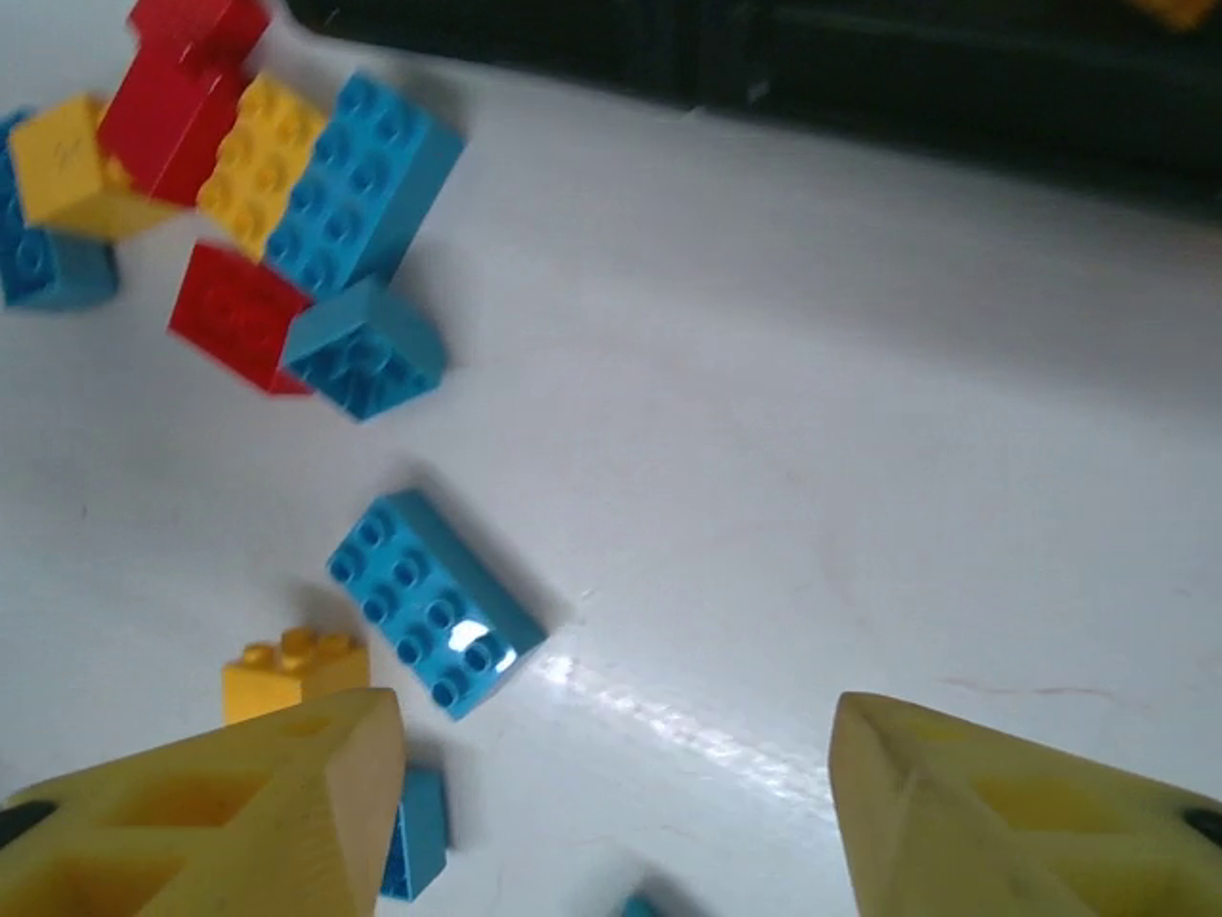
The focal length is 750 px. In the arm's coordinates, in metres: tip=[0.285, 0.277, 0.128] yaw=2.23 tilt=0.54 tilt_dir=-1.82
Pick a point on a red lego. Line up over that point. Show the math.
Red lego: at (235, 310)
Going straight down, the gripper lands at: (764, 565)
Error right in the picture ≈ -0.160 m
Error up in the picture ≈ 0.072 m
Picture right, in the arm's axes = (cos(yaw), sin(yaw)) = (cos(2.23), sin(2.23)) = (-0.612, 0.790)
Picture up, in the arm's axes = (-sin(yaw), cos(yaw)) = (-0.790, -0.612)
Move = error right * picture right + error up * picture up = -0.160 * (-0.612, 0.790) + 0.072 * (-0.790, -0.612) = (0.041, -0.170) m
New position = tip + move = (0.285, 0.277) + (0.041, -0.170) = (0.326, 0.107) m
Length of the move = sqrt(0.041^2 + (-0.170)^2) = 0.175 m
Already lined up (within 0.02 m)? 0.175 >= 0.02, so no
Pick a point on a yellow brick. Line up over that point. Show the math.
Yellow brick: at (312, 667)
Going straight down, the gripper lands at: (764, 565)
Error right in the picture ≈ -0.134 m
Error up in the picture ≈ -0.037 m
Picture right, in the arm's axes = (cos(yaw), sin(yaw)) = (cos(2.23), sin(2.23)) = (-0.612, 0.790)
Picture up, in the arm's axes = (-sin(yaw), cos(yaw)) = (-0.790, -0.612)
Move = error right * picture right + error up * picture up = -0.134 * (-0.612, 0.790) + (-0.037) * (-0.790, -0.612) = (0.111, -0.083) m
New position = tip + move = (0.285, 0.277) + (0.111, -0.083) = (0.396, 0.194) m
Length of the move = sqrt(0.111^2 + (-0.083)^2) = 0.139 m
Already lined up (within 0.02 m)? 0.139 >= 0.02, so no
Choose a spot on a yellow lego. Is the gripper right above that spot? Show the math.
Yellow lego: at (264, 153)
Going straight down, the gripper lands at: (764, 565)
Error right in the picture ≈ -0.149 m
Error up in the picture ≈ 0.120 m
Picture right, in the arm's axes = (cos(yaw), sin(yaw)) = (cos(2.23), sin(2.23)) = (-0.612, 0.790)
Picture up, in the arm's axes = (-sin(yaw), cos(yaw)) = (-0.790, -0.612)
Move = error right * picture right + error up * picture up = -0.149 * (-0.612, 0.790) + 0.120 * (-0.790, -0.612) = (-0.004, -0.191) m
New position = tip + move = (0.285, 0.277) + (-0.004, -0.191) = (0.281, 0.086) m
Length of the move = sqrt((-0.004)^2 + (-0.191)^2) = 0.191 m
Lined up (within 0.02 m)? 0.191 >= 0.02, so no
